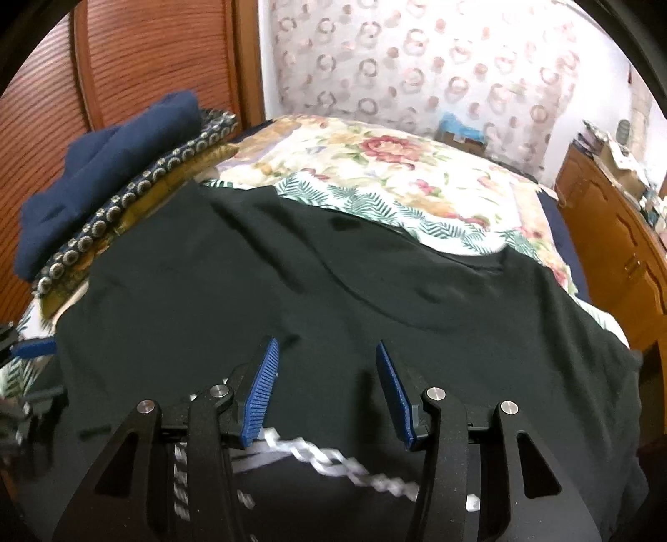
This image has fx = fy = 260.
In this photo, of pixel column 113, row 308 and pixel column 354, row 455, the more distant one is pixel column 113, row 308.
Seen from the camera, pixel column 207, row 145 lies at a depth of 240 millimetres.
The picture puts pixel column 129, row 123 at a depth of 167 millimetres.
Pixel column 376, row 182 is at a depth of 754 millimetres.
